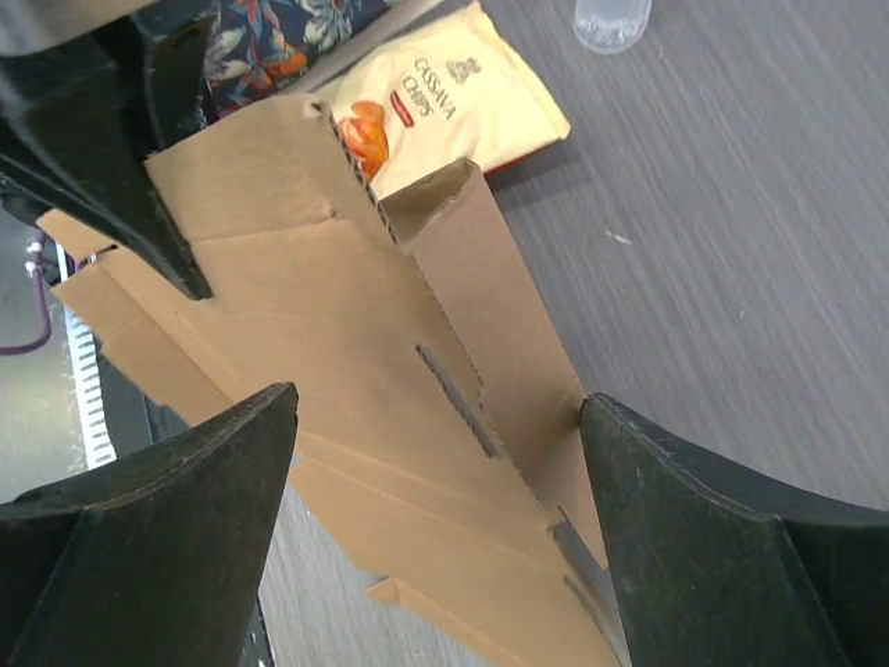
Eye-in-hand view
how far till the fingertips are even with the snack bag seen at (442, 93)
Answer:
35.6 centimetres
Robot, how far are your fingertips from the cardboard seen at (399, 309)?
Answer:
3.0 centimetres
